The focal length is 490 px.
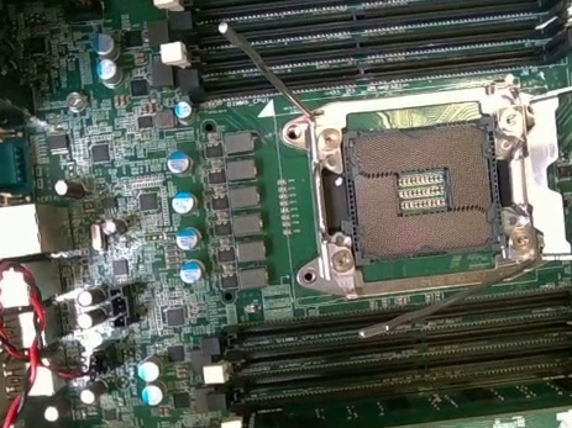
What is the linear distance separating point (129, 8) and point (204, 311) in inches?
4.80

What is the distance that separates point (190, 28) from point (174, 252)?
8.2cm

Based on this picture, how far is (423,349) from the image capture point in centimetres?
18.9

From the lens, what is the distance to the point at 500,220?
192 millimetres

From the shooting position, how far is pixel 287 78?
0.190m

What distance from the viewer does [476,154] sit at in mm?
193

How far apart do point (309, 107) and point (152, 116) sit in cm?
6.1

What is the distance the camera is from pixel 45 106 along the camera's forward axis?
0.189m

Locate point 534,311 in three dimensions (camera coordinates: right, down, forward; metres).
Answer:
(0.097, 0.039, 0.192)

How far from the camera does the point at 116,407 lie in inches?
7.31

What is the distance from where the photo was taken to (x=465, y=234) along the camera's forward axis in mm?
192

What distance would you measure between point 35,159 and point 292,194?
102mm

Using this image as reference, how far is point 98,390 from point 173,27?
13.7cm

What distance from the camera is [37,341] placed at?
16.6cm

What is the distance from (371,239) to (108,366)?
0.110m

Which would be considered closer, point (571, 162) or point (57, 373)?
point (57, 373)

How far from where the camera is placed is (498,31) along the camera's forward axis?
0.640 feet

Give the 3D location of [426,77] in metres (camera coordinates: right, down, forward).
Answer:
(0.055, -0.053, 0.196)

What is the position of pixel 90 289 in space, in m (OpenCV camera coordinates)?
(-0.075, 0.029, 0.183)

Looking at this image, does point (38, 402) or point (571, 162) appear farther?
point (571, 162)
